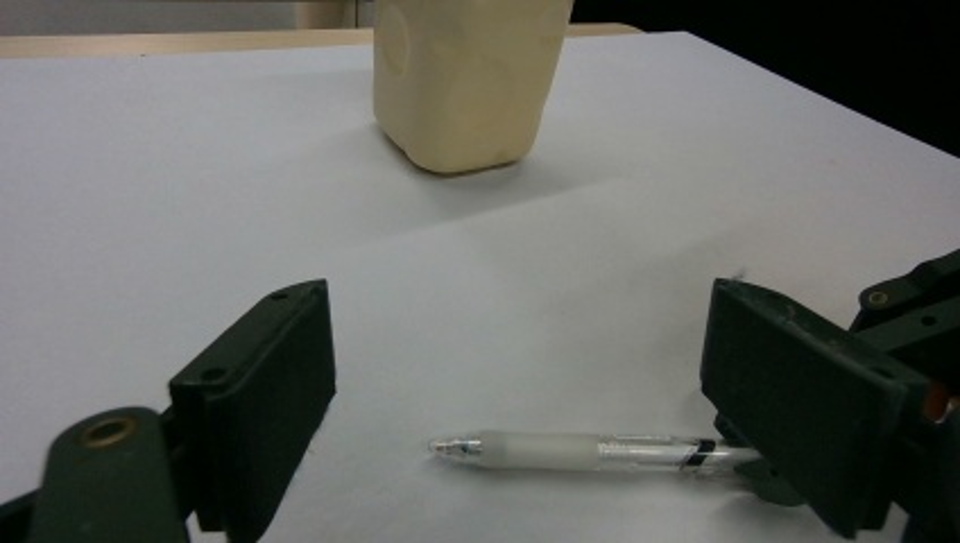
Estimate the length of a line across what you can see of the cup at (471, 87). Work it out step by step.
Real size ≈ 9.7 cm
Endpoints: (374, 87), (549, 87)
Apparent size = 549 − 374 = 175 px
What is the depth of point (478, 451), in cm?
15.6
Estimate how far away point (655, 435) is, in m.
0.180
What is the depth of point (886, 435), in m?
0.065
